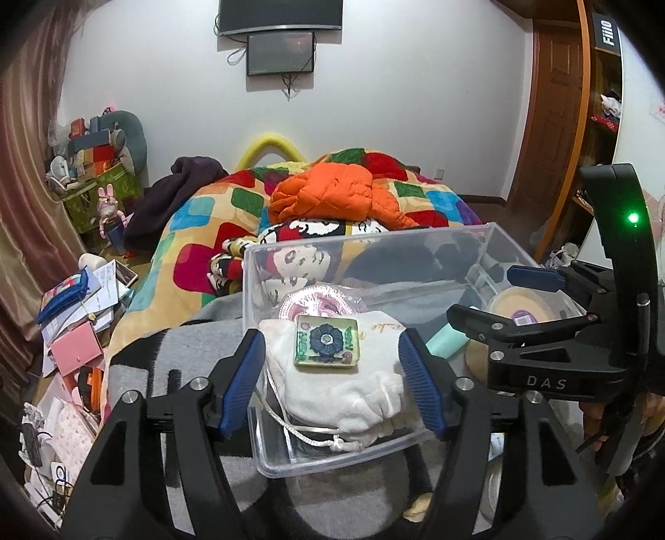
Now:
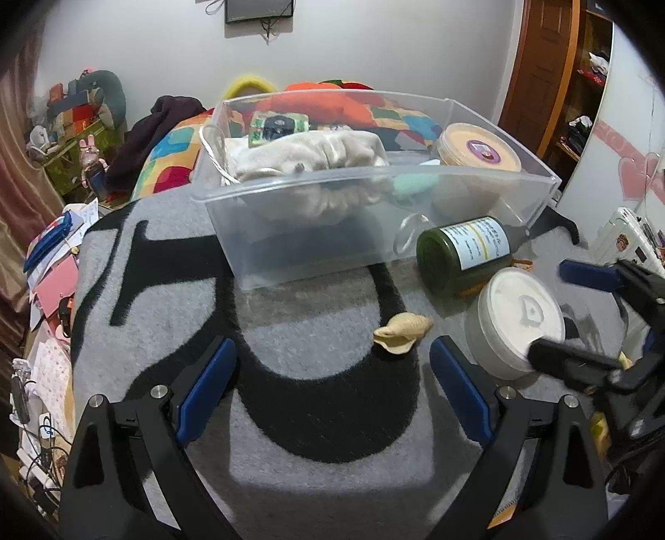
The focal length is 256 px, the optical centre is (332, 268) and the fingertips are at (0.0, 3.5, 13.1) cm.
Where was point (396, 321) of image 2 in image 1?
[420, 503]
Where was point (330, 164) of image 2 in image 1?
[385, 418]
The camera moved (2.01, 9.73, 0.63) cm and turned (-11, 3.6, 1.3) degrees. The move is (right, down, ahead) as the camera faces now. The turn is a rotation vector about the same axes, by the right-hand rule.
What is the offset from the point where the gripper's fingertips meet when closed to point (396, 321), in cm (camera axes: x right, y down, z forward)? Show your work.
Match in image 1: (420, 503)
Lens distortion: too large to triangulate
Depth by eye ~ 12.5 cm
Right of the camera = (x - centre x) * depth / focal length = (396 - 332) * 12.5 / 256 = 3.1 cm
Down from the camera = (y - centre y) * depth / focal length = (321 - 268) * 12.5 / 256 = 2.6 cm
Offset = (right, down, depth) - fingertips = (3.1, 2.6, 12.5) - (0.0, 3.5, 13.1) = (3.1, -0.9, -0.6) cm
Between the fingers? maybe
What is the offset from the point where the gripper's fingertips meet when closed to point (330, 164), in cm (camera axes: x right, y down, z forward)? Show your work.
Match in image 1: (385, 418)
Lens distortion: too large to triangulate
Depth by eye ~ 11.3 cm
Right of the camera ~ -0.1 cm
Down from the camera ~ -4.9 cm
Offset = (right, down, depth) - fingertips = (-0.1, -4.9, 11.3) - (0.0, 3.5, 13.1) = (-0.1, -8.4, -1.8) cm
Between the fingers? no
